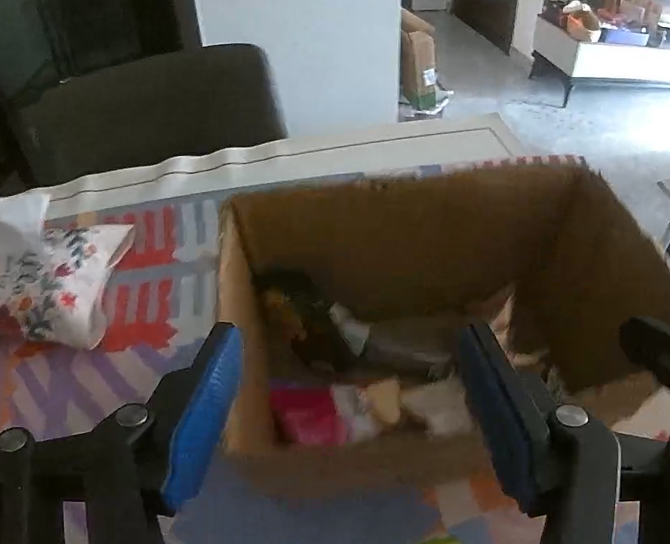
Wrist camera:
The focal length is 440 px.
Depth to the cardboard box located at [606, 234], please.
Looks like 24 cm.
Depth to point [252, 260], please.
Looks like 28 cm.
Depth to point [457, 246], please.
Looks like 29 cm.
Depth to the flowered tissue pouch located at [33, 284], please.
Looks like 33 cm.
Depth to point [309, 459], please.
Looks like 16 cm.
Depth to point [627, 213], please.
Looks like 22 cm.
